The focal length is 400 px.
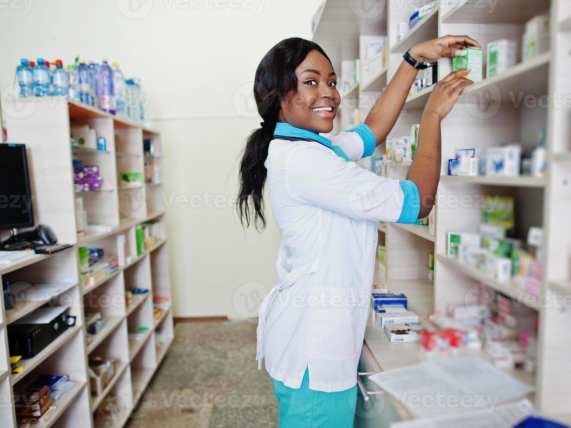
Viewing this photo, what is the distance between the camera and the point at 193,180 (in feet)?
13.1

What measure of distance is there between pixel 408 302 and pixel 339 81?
197 cm

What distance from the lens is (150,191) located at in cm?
356

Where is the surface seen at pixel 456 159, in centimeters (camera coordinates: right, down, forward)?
(39, -13, 93)

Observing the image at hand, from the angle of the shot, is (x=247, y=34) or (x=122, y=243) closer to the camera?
(x=122, y=243)

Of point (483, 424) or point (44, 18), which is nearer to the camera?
point (483, 424)

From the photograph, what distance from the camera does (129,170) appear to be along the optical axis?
3.18 m

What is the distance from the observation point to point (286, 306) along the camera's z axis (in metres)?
1.27

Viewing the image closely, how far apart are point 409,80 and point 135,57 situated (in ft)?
10.7

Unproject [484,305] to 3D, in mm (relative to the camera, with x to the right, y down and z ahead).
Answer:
(350, 161, 713)

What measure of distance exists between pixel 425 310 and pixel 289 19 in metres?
3.41

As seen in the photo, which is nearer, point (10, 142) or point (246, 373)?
point (10, 142)

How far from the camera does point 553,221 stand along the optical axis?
623mm

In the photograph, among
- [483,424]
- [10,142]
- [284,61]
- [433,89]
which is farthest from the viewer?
[10,142]

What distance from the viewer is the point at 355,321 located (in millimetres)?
1216

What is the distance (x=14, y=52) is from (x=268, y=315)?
405 centimetres

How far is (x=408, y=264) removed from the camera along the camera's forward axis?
1754mm

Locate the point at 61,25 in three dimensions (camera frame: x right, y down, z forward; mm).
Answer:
(-2124, -1790, 3803)

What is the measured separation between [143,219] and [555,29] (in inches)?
117

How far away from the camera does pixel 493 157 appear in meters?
0.70

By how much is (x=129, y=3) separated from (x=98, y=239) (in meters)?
2.49

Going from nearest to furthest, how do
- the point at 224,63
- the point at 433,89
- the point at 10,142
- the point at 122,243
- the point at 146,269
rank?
the point at 433,89 → the point at 10,142 → the point at 122,243 → the point at 146,269 → the point at 224,63

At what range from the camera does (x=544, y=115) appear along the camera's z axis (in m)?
0.62
